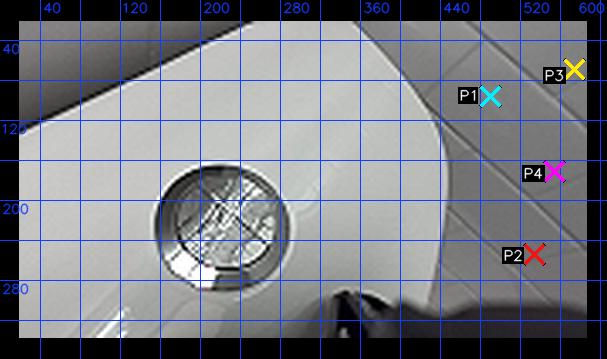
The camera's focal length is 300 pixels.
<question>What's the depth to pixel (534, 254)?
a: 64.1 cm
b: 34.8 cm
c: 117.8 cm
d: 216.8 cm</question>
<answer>b</answer>
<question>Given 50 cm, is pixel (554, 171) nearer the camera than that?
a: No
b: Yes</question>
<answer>b</answer>
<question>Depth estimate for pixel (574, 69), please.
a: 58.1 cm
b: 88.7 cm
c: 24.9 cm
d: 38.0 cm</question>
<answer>c</answer>
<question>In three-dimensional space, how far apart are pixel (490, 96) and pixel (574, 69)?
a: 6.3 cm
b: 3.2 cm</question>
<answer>a</answer>
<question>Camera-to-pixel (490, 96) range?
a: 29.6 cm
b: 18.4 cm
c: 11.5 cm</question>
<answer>a</answer>
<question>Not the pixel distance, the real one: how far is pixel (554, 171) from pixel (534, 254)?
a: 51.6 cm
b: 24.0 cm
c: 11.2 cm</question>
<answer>c</answer>
